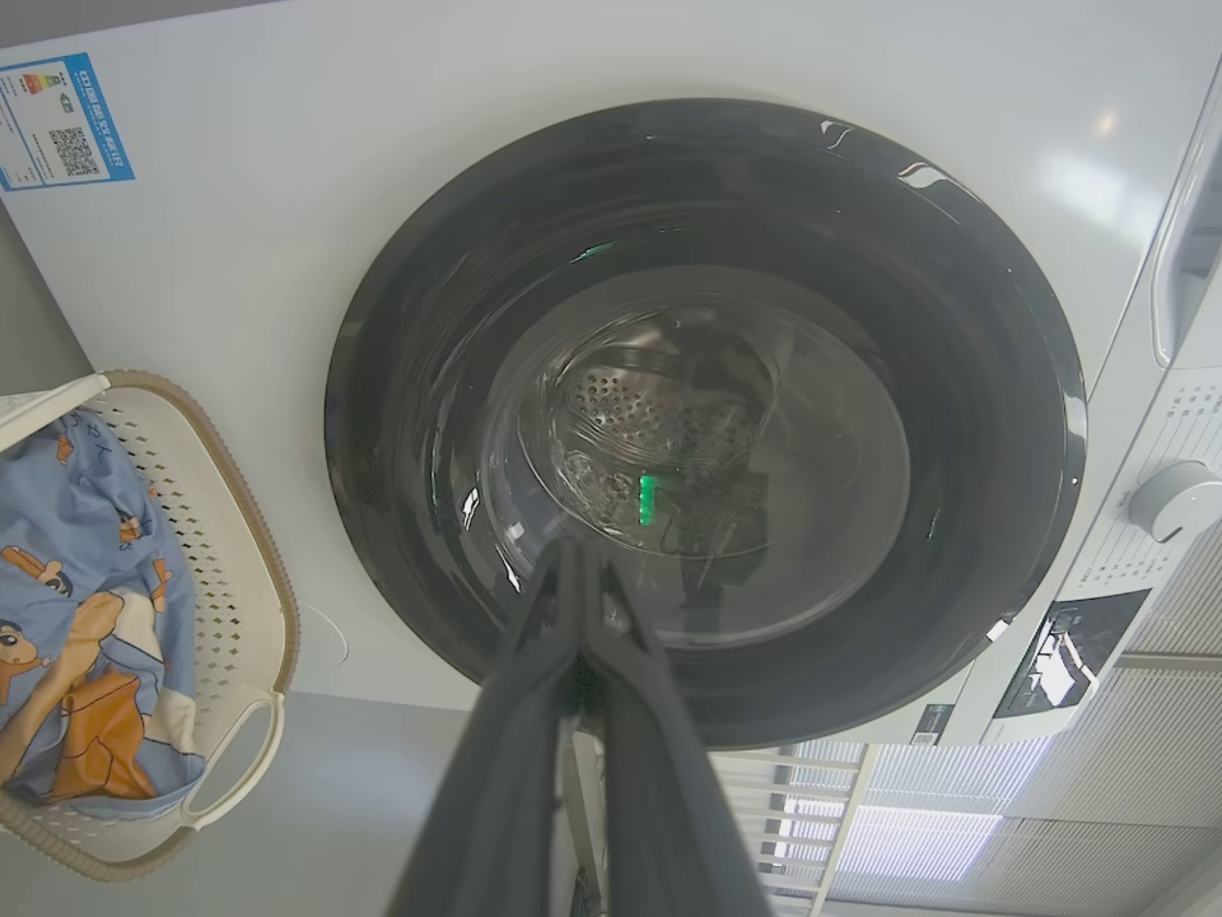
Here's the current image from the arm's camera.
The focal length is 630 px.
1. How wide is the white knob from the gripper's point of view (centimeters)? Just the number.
5.1
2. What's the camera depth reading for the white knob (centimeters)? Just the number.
37.3
